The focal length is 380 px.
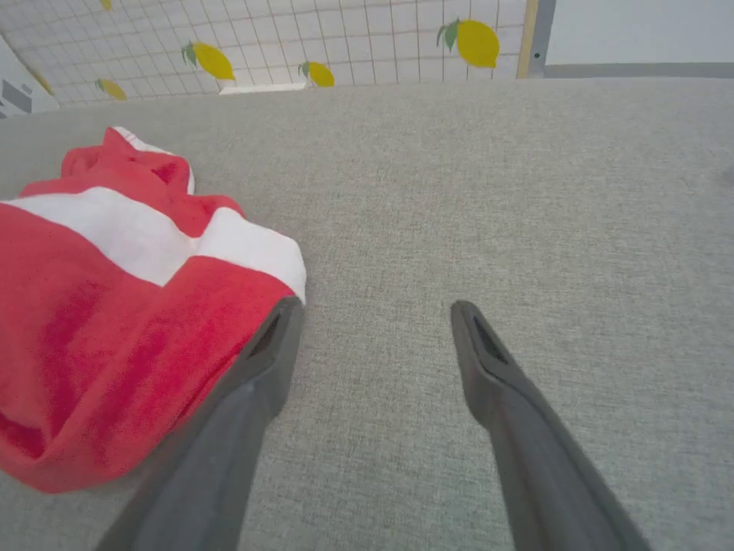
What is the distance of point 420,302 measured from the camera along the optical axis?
183 millimetres

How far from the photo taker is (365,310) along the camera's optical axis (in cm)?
18.5

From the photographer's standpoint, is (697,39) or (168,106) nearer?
(168,106)

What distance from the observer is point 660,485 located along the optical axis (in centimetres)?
12.9

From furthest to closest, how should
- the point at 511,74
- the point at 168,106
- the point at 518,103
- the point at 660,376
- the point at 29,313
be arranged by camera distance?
the point at 511,74
the point at 168,106
the point at 518,103
the point at 660,376
the point at 29,313

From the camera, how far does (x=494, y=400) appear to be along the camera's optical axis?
79mm

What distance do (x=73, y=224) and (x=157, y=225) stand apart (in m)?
0.03

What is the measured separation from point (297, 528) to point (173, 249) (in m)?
0.13

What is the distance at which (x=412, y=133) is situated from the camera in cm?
27.4

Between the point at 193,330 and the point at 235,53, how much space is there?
0.88 meters

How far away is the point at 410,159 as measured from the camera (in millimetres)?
253

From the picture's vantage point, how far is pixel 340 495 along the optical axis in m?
0.14

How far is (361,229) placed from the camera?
218mm

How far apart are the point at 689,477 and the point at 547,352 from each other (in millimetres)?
61

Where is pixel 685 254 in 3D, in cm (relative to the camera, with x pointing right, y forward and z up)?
(15.5, 18.2, 1.0)

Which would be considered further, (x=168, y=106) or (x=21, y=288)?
(x=168, y=106)

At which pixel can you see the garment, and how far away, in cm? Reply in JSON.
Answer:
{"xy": [73, 306], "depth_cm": 13.4}

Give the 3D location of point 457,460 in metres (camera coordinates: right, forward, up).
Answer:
(0.034, 0.143, -0.070)
